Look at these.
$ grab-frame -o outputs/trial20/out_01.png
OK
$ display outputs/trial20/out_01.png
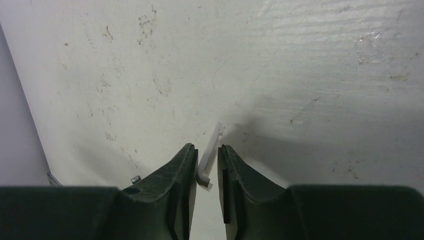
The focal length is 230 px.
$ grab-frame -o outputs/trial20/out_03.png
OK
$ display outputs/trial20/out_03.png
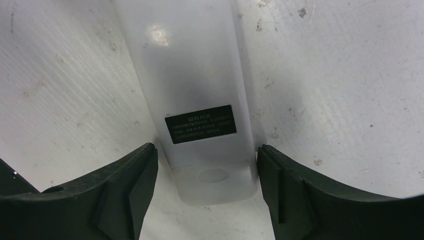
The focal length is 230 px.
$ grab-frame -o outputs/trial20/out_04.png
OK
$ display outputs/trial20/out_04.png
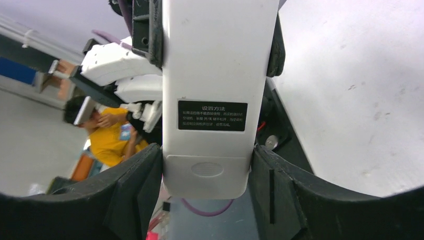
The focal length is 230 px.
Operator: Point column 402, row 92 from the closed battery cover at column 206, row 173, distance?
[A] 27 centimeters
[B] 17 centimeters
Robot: [A] 27 centimeters
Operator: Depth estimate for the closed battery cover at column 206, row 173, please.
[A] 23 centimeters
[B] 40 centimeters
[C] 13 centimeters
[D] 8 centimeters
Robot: [C] 13 centimeters
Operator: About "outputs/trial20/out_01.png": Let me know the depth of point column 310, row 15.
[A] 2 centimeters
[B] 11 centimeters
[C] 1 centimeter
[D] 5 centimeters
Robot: [B] 11 centimeters
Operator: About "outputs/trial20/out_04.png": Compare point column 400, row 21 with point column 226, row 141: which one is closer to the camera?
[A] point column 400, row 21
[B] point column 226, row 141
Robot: [B] point column 226, row 141
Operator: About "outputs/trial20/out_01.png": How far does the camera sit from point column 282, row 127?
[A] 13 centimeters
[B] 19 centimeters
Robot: [A] 13 centimeters
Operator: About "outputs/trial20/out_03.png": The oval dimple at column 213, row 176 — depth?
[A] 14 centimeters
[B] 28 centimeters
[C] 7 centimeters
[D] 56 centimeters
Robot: [A] 14 centimeters
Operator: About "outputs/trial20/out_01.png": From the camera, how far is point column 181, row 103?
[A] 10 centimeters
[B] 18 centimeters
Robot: [B] 18 centimeters
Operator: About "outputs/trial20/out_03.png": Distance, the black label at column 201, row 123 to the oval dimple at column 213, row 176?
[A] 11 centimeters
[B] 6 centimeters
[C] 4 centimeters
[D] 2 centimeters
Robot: [C] 4 centimeters
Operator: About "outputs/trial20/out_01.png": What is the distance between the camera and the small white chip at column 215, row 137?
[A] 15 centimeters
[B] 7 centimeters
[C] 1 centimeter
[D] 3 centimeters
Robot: [A] 15 centimeters
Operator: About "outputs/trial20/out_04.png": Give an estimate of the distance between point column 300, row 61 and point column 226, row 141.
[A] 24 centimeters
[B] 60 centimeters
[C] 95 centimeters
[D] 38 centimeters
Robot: [D] 38 centimeters
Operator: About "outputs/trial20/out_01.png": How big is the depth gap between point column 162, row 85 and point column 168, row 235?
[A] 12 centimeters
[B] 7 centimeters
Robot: [A] 12 centimeters
